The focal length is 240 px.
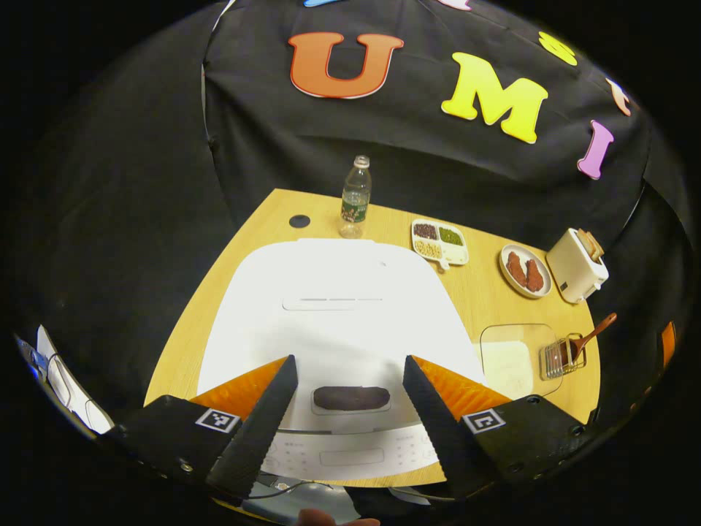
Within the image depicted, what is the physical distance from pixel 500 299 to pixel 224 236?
965 millimetres

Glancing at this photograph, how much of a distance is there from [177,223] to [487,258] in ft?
3.12

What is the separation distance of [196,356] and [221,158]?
0.71m

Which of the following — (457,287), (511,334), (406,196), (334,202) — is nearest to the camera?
(511,334)

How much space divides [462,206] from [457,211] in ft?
0.10

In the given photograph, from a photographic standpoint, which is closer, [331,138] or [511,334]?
[511,334]

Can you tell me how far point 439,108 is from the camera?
0.50 metres

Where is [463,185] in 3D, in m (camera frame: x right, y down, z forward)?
(0.371, -0.294, 0.669)

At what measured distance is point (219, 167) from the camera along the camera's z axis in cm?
66.2

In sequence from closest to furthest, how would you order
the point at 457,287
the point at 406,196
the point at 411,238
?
the point at 457,287, the point at 411,238, the point at 406,196

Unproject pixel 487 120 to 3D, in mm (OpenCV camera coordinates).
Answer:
(408, -495, 486)

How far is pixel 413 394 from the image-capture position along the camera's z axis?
0.12 m

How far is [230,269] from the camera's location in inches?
17.41

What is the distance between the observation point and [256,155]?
654mm

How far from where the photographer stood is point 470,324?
1.351 ft

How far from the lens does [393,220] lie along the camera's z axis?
2.068 ft

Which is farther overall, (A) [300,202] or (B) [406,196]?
(B) [406,196]

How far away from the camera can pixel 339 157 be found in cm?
65.4

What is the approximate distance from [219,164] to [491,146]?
2.973 feet

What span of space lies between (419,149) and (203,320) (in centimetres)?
74.0

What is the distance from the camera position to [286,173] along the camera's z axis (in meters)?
0.70

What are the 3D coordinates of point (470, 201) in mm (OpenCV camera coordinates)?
(412, -243, 704)

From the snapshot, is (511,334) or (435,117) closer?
(511,334)
